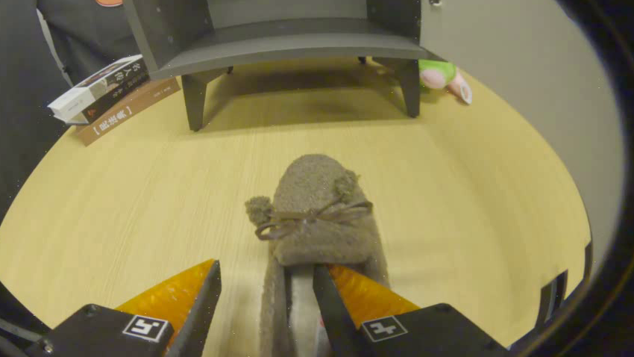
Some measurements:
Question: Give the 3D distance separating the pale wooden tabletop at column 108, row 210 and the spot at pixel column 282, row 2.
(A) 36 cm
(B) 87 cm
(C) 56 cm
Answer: C

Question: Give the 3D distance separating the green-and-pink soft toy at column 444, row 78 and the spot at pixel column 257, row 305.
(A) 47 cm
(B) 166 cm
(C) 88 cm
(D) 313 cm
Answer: A

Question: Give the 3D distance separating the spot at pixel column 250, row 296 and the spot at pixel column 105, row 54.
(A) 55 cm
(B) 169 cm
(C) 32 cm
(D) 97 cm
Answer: D

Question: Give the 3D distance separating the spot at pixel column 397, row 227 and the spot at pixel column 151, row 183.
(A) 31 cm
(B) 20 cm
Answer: A

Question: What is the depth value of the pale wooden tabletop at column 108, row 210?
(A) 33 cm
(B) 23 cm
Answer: B

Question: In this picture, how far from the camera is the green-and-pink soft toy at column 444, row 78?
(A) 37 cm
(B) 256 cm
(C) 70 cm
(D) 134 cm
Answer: A

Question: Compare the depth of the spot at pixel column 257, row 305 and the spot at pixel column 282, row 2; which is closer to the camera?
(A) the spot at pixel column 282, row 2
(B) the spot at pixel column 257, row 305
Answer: B

